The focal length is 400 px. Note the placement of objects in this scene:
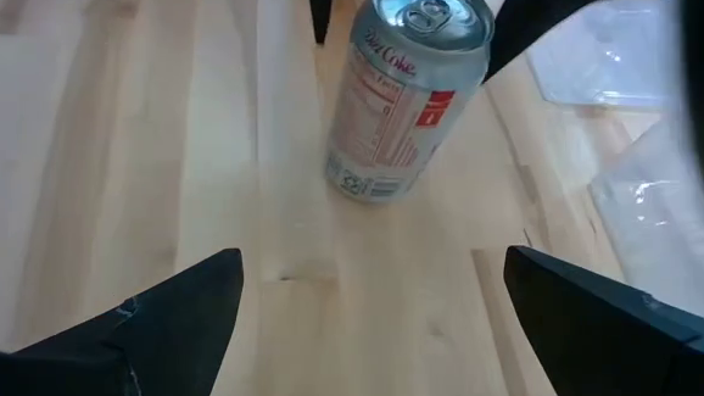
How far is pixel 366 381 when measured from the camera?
8.13 inches

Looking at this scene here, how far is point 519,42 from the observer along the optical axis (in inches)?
7.27

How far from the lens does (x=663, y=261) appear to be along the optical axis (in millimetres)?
282

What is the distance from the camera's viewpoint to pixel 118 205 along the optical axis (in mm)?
226

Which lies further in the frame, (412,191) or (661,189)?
(661,189)

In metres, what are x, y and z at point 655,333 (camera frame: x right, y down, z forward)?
(0.048, 0.022, 0.063)

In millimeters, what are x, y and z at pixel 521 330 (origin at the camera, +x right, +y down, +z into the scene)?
(101, 79, 237)

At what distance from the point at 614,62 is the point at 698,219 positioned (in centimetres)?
16.7

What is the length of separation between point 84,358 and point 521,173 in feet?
0.97

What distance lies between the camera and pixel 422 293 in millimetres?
236

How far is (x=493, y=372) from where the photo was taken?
0.22 m

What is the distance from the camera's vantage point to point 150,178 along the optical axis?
0.780 feet

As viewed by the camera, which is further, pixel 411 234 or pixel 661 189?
pixel 661 189

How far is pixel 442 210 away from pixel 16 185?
0.26 metres

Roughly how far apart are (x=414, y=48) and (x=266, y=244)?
135 mm

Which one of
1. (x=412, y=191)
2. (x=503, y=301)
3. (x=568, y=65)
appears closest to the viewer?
(x=503, y=301)

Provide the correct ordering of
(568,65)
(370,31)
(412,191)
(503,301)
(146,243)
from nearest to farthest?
(370,31)
(146,243)
(503,301)
(412,191)
(568,65)

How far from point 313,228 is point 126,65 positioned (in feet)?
0.58

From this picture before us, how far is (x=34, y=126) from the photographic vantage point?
0.786 feet

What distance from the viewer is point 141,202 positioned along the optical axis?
0.23 metres

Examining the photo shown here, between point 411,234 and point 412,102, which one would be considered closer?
point 412,102

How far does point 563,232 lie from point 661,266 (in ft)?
0.24

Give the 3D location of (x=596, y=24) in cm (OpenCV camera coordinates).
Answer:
(25.0, -17.7, 41.1)
